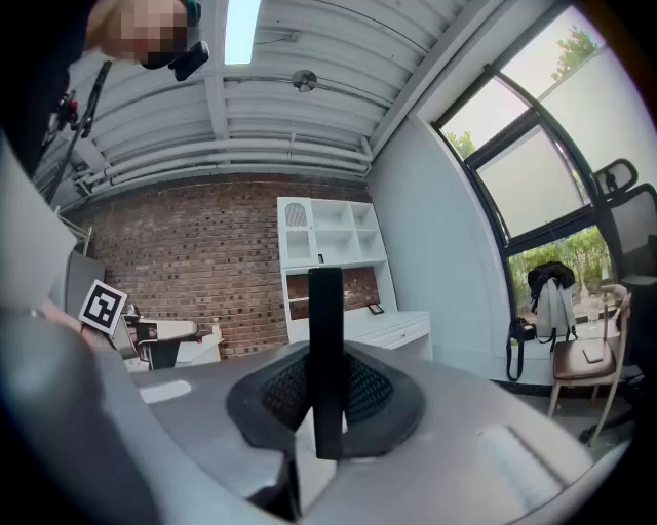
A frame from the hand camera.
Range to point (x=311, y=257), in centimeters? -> around 120.7 centimeters
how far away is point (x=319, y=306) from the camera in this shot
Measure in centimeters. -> around 9.5 centimeters
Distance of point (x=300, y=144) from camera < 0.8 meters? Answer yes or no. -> no
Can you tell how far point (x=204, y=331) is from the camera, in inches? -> around 41.4 inches
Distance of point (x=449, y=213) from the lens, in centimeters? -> around 105.3 centimeters
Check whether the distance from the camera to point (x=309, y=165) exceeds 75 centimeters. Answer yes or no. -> yes
